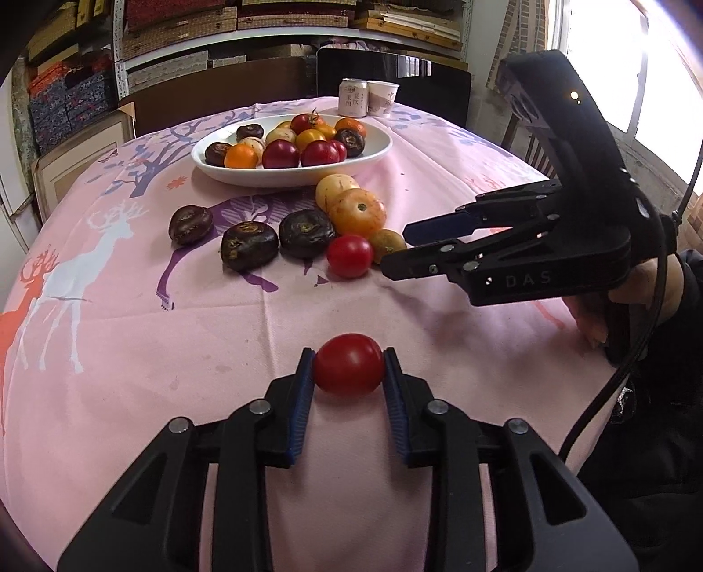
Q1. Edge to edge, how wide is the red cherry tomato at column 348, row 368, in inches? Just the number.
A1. 1.2

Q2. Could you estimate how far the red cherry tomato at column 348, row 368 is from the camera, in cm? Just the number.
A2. 10.7

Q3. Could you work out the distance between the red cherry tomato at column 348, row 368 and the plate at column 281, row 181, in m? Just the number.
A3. 0.188

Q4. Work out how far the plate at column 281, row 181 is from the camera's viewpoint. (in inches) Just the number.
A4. 9.0

